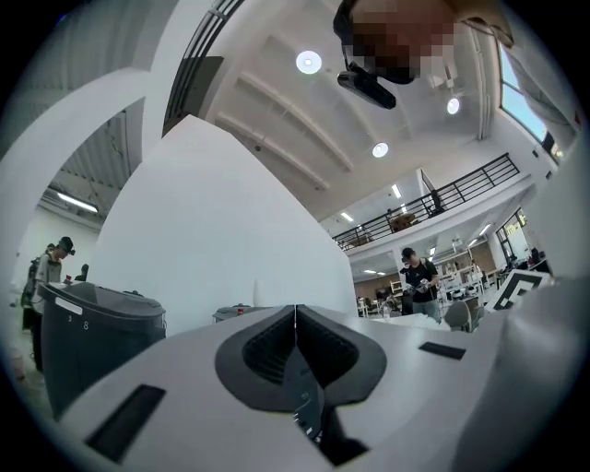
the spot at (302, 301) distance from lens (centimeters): 168.8
